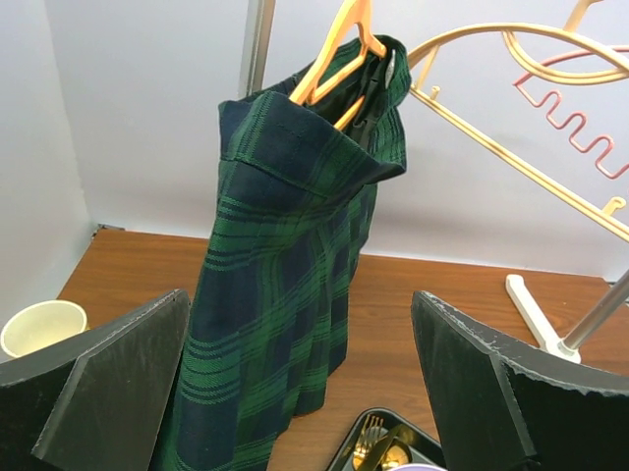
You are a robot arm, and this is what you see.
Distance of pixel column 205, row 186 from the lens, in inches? Somewhere near 27.5 in.
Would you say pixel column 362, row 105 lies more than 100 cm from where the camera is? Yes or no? No.
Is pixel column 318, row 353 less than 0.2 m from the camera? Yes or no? No.
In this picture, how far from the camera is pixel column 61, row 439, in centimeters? Around 7.4 cm.
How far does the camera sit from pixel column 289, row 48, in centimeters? 57.5 cm from the camera.
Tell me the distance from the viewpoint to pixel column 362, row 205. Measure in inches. I'd say 22.4 in.
